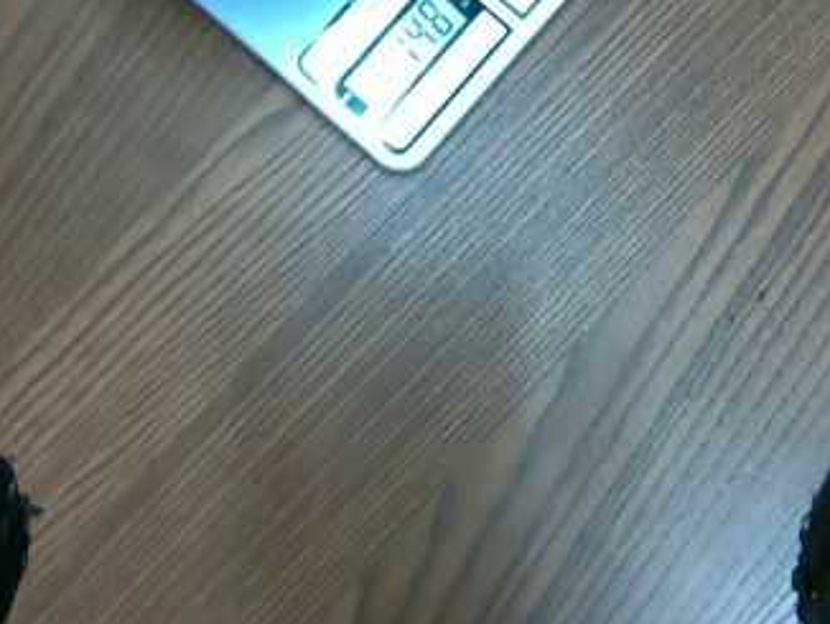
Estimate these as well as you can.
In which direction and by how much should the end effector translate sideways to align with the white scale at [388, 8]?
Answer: Looks like 16mm left.
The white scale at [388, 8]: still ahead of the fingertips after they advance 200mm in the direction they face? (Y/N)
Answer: Y
